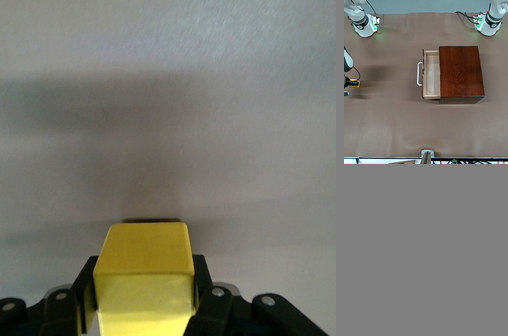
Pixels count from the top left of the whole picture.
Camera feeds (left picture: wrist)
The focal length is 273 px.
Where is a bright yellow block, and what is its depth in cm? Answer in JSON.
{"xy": [144, 271], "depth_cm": 12.7}
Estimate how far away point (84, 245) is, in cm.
18.8
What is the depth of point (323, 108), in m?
0.153
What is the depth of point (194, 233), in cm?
18.4
